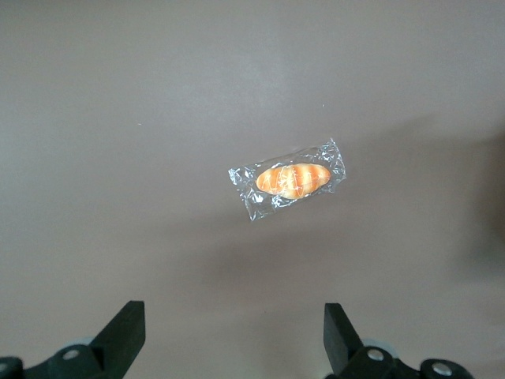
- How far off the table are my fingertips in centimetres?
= 42.1
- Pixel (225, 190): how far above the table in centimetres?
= 0.0
